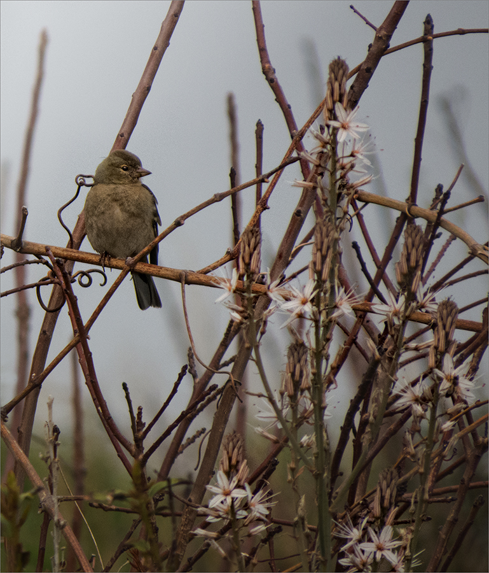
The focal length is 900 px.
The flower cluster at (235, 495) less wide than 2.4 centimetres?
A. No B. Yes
A. No
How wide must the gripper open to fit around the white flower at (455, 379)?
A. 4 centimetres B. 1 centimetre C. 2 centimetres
A. 4 centimetres
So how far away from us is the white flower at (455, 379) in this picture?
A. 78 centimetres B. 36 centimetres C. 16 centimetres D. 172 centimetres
A. 78 centimetres
